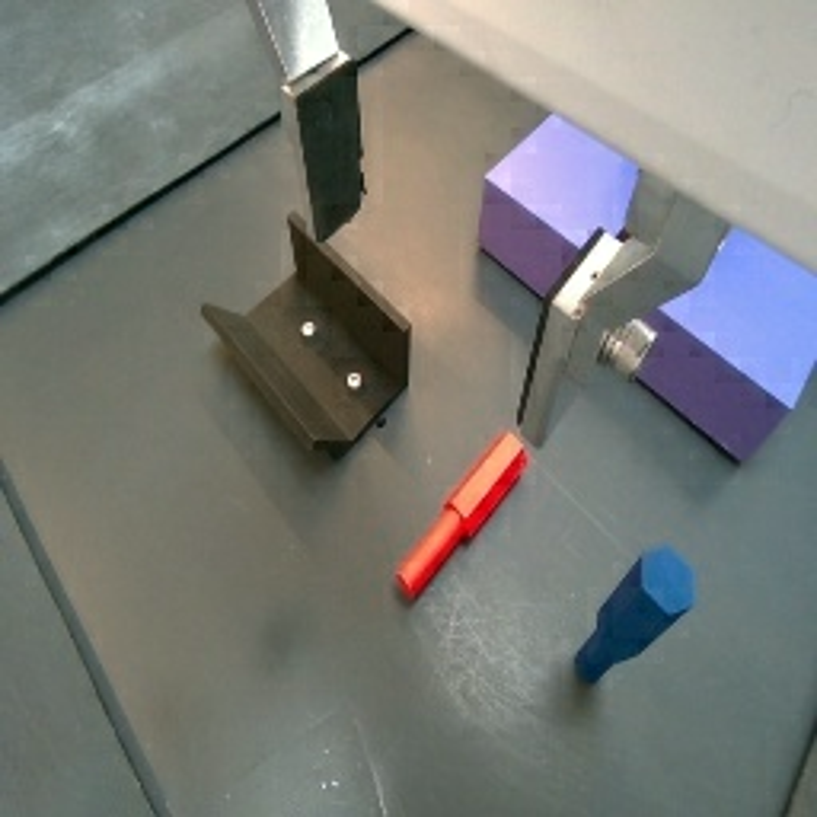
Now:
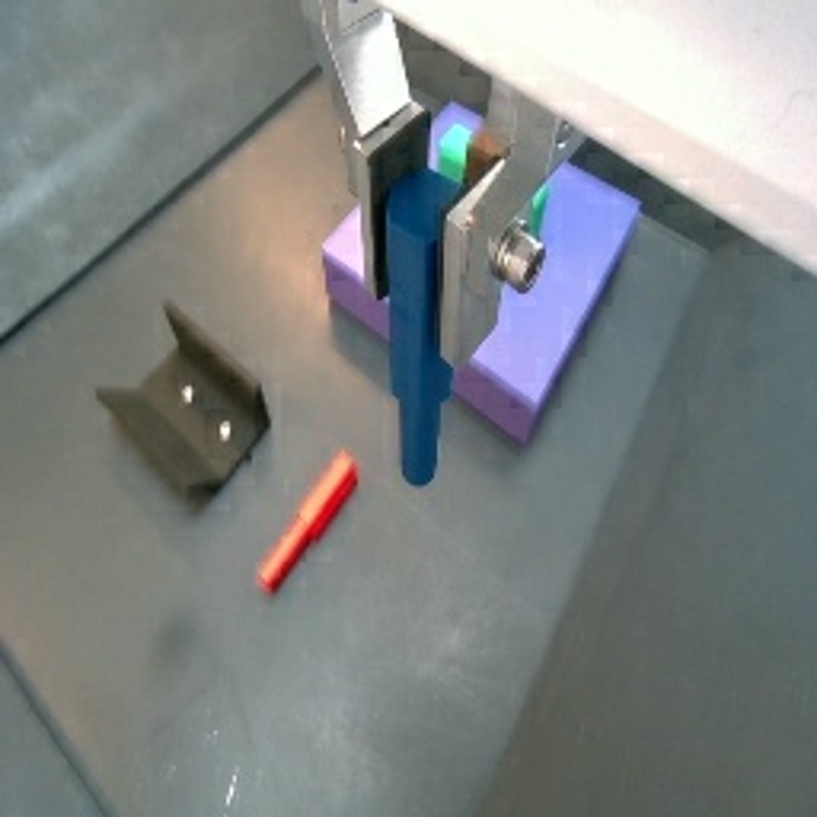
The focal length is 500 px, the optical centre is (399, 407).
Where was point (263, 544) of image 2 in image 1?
[399, 534]
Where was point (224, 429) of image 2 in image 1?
[353, 380]
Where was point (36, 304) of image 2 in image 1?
[134, 206]
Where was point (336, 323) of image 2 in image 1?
[486, 274]
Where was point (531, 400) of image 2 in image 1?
[783, 403]
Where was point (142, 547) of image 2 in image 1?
[244, 511]
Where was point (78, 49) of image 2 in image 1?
out of view
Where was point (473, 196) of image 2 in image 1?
moved
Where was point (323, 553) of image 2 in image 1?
[478, 561]
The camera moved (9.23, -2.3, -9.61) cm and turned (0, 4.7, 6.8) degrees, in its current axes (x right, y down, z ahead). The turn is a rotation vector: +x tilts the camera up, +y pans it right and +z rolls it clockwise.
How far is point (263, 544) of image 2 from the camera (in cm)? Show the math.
In image 1: (399, 534)
Lens distortion: small, but non-square pixels can throw off triangulation
Depth: about 40.6 cm
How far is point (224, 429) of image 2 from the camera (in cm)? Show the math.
In image 1: (353, 380)
Lens distortion: small
Corrected for the turn = (353, 380) rotated by (0, -4.7, -6.8) degrees = (308, 388)
Parallax in x = 308 - 224 = 84 px
Pixels from centre = 308 - 399 = -91 px
Depth = (focal length * move right - pixels from centre * move ahead) / parallax = (500 * 9.23 - (-91) * (-9.61)) / 84 = (4615 - 874.51) / 84 = 3740.49 / 84 = 44.5 cm
